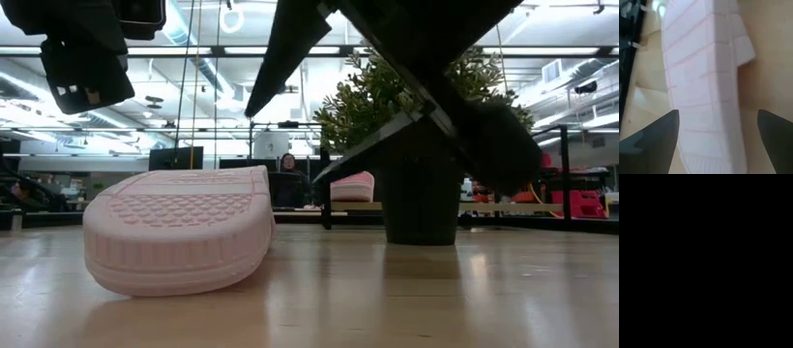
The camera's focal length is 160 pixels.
The sole at (707, 97) appears at a camera distance of six inches.
